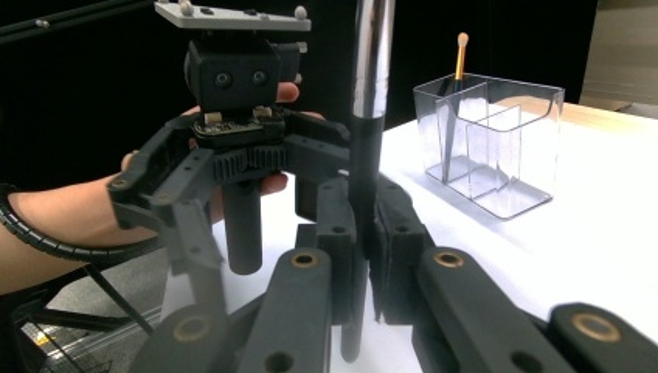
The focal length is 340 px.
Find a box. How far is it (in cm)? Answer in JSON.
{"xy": [512, 156], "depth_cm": 26.7}
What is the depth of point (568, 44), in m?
1.029
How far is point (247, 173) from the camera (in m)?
0.193
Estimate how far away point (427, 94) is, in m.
0.321
